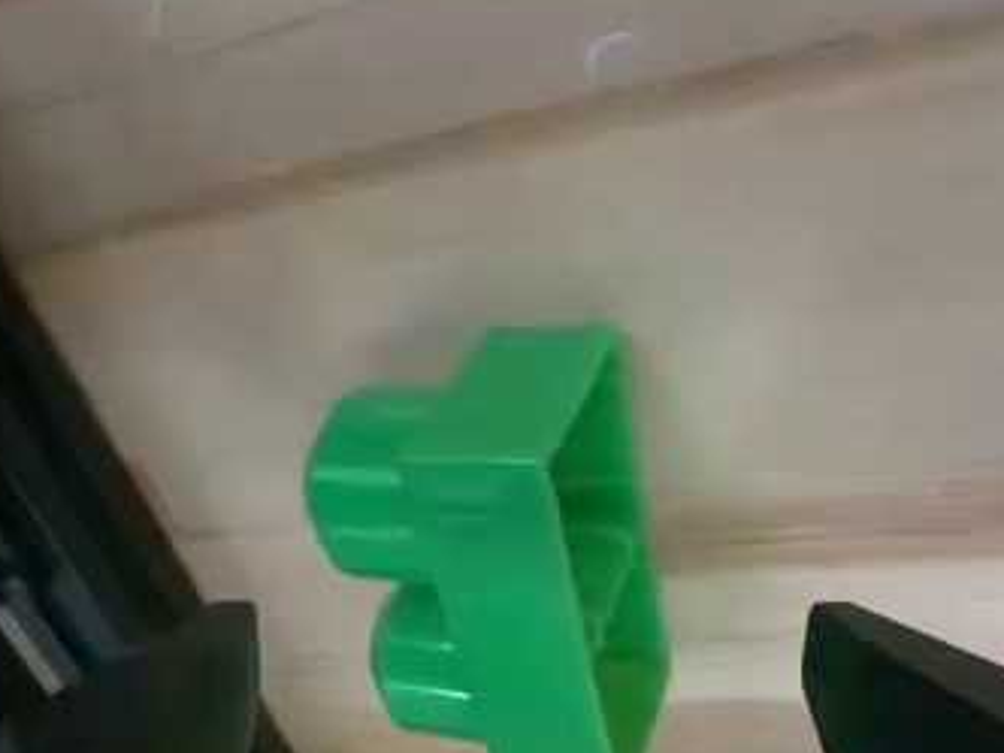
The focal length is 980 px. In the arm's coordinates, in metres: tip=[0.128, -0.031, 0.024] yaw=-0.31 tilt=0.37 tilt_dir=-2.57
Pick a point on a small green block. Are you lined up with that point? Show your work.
Small green block: at (476, 494)
Where the gripper would land: (549, 591)
Gap right in the image ≈ -0.009 m
Gap up in the image ≈ 0.012 m
Image right, in the arm's axes = (cos(yaw), sin(yaw)) = (cos(-0.31), sin(-0.31)) = (0.952, -0.305)
Image up, in the arm's axes = (-sin(yaw), cos(yaw)) = (0.305, 0.952)
Move = gap right × image right + gap up × image up = -0.009 × (0.952, -0.305) + 0.012 × (0.305, 0.952) = (-0.005, 0.014) m
Goal = tip + move = (0.128, -0.031) + (-0.005, 0.014) = (0.123, -0.017) m
Distance to move = √((-0.005)² + 0.014²) = 0.015 m
Lined up (within 0.02 m)? 0.015 < 0.02, so yes
